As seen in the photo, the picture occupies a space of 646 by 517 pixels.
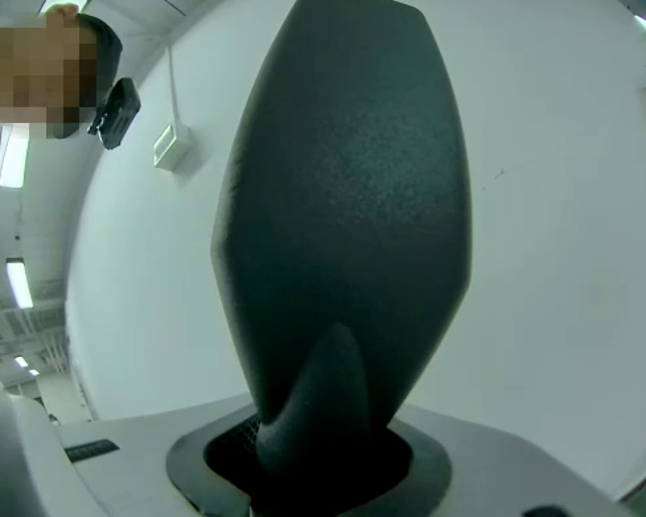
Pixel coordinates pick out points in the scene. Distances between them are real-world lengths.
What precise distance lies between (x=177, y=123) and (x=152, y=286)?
385 millimetres

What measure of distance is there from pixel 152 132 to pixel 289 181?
29.19 inches

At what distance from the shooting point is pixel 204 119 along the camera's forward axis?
360mm

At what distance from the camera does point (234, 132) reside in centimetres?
32.5

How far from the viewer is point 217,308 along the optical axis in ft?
1.03

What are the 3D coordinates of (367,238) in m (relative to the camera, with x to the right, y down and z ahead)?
(0.012, -0.005, 0.053)

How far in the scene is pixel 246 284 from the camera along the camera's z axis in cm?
4.9

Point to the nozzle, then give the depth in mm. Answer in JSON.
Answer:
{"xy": [346, 210], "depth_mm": 53}

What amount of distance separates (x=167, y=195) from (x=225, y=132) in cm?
20.1

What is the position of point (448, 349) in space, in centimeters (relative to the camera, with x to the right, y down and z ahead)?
(15.1, 10.4, 20.0)

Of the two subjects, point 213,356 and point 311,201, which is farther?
point 213,356

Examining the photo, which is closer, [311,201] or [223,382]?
[311,201]

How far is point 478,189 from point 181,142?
522 millimetres

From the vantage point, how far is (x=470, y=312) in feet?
0.64

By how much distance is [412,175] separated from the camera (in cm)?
5.4

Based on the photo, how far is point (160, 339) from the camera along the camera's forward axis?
1.247 feet

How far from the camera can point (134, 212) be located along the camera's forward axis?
0.45 meters

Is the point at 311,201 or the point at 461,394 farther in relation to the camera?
the point at 461,394
